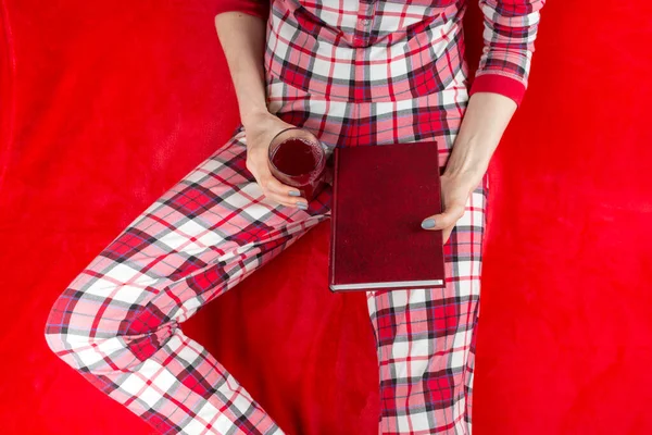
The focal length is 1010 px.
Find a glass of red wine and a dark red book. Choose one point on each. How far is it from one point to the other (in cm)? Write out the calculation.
Glass of red wine: pixel (298, 161), depth ~ 139.9 cm
Dark red book: pixel (385, 218), depth ~ 141.4 cm
Offset across the image ~ 14.4 cm
Depth offset = 141.4 - 139.9 = 1.5 cm
Total distance = sqrt(offset across the image**2 + depth offset**2) = sqrt(14.4**2 + 1.5**2) = 14.5 cm
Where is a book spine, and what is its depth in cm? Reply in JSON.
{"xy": [334, 218], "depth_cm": 142.7}
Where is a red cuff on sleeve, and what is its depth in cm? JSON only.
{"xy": [499, 86], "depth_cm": 150.5}
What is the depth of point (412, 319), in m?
1.501
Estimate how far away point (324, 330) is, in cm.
169.9
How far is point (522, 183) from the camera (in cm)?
171.6
